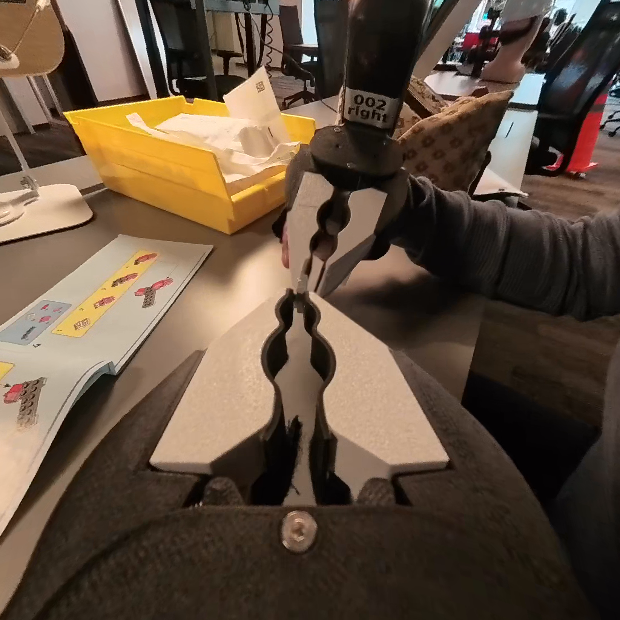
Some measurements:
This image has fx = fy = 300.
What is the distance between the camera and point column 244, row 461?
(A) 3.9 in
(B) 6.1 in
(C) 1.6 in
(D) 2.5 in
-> D
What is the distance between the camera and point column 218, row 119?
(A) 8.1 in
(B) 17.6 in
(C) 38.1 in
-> B
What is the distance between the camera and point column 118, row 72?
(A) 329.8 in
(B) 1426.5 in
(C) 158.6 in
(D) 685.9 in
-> C
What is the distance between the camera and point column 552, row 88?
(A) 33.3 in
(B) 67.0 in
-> B
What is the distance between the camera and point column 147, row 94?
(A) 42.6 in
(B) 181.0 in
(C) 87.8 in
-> B
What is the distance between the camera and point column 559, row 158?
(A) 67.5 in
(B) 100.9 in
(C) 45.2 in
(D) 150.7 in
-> A
